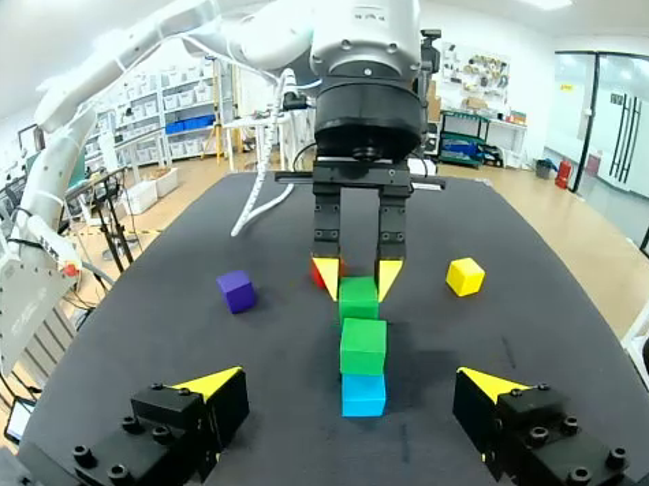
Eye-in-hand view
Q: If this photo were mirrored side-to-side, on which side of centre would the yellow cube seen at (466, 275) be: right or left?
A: left
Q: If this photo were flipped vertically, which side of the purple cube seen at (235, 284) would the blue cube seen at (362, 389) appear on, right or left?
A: right
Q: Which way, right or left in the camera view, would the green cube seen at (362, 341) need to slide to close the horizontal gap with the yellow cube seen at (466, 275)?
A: right
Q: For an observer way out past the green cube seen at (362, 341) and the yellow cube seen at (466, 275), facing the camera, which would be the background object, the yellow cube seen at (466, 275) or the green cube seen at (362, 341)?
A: the green cube
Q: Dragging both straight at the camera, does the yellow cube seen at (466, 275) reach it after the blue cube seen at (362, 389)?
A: yes
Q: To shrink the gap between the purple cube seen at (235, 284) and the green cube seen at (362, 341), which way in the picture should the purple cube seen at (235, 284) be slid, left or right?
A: right
